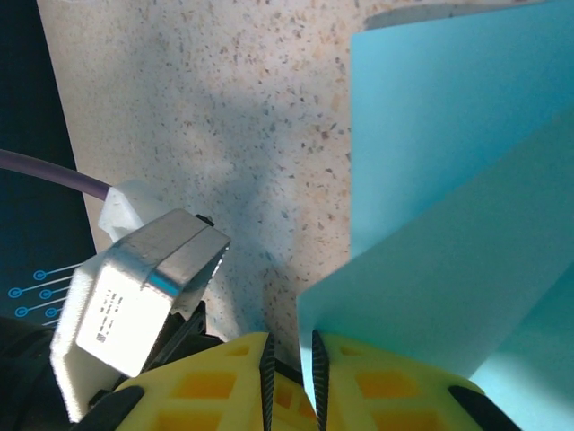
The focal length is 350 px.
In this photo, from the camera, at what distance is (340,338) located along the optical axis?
0.083 meters

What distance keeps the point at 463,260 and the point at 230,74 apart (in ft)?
0.399

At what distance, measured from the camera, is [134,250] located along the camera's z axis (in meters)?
0.099

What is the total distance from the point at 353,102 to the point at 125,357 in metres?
0.102

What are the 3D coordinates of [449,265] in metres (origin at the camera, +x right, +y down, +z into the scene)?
(0.038, 0.011, 0.081)

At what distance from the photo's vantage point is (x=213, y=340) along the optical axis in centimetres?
15.9

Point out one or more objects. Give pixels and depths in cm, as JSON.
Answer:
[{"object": "sheet", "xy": [447, 180], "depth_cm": 8.8}, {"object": "silver housing", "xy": [134, 287], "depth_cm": 9.6}]

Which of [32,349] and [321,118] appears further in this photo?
[32,349]

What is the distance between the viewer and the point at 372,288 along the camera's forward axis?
81mm

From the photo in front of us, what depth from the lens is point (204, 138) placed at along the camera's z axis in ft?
0.615

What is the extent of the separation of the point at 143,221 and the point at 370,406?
10.1 centimetres

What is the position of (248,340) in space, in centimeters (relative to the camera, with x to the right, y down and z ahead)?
(-0.9, 2.9, 8.2)

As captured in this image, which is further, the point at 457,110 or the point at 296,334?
the point at 296,334

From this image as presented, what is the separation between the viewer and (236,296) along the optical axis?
0.658 ft

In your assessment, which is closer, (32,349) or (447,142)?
(447,142)

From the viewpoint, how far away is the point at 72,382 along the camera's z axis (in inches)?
4.54

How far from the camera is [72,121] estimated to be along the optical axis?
0.497m

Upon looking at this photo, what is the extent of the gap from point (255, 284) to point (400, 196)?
0.102 m
